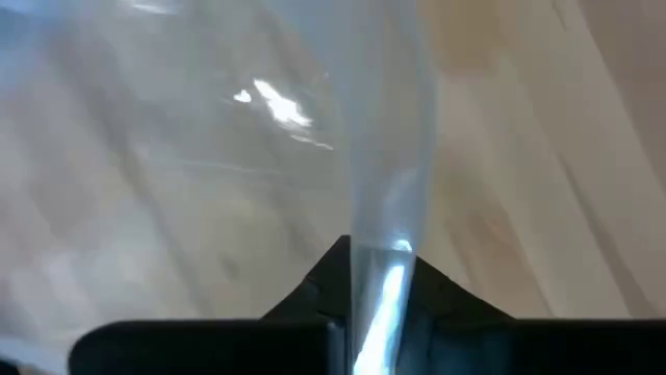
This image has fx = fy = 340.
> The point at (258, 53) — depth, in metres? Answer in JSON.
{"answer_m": 0.246}
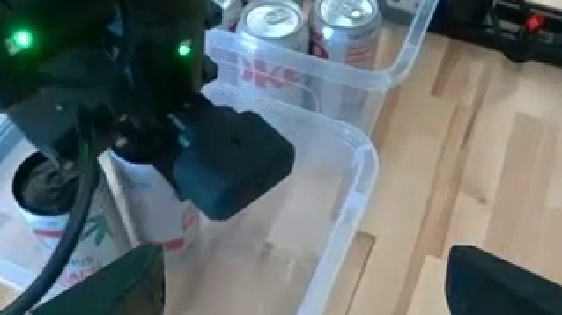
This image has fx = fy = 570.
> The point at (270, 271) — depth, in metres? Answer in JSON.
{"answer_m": 0.484}
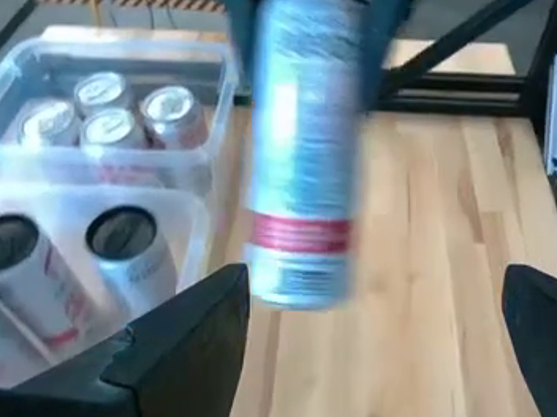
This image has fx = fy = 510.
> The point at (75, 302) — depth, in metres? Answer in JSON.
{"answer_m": 0.481}
